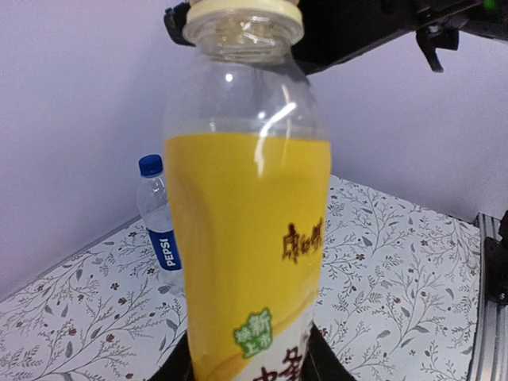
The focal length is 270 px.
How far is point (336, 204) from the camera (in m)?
0.627
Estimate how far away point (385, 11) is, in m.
0.086
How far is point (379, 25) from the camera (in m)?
0.092
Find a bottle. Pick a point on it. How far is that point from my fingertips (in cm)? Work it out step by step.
Where the fingertips would meet: at (252, 324), depth ≈ 9.4 cm
Bottle: at (247, 239), depth ≈ 4.7 cm
Forward = object depth − fingertip depth = 4.7 − 9.4 = -4.7 cm
Right of the fingertips ≈ -0.1 cm
Down from the fingertips ≈ -4.3 cm
Total distance = √(forward² + right² + down²) = √((-4.7)² + (-0.1)² + (-4.3)²) = 6.4 cm
